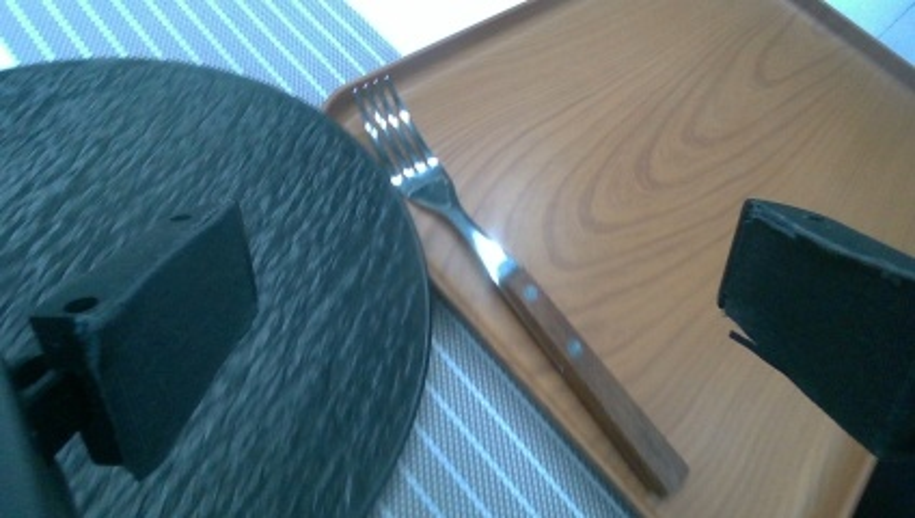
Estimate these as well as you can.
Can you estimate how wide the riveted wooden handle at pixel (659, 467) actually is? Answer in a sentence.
The width of the riveted wooden handle at pixel (659, 467) is 1.5 centimeters.
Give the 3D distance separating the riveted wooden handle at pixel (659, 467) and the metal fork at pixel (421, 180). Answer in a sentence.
The actual distance between the riveted wooden handle at pixel (659, 467) and the metal fork at pixel (421, 180) is close to 14.8 centimeters.
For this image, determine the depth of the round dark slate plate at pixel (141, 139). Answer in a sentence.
In this image, the depth of the round dark slate plate at pixel (141, 139) is roughly 18.1 centimeters.
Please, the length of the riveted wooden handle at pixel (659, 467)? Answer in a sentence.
The estimated length of the riveted wooden handle at pixel (659, 467) is 9.7 centimeters.
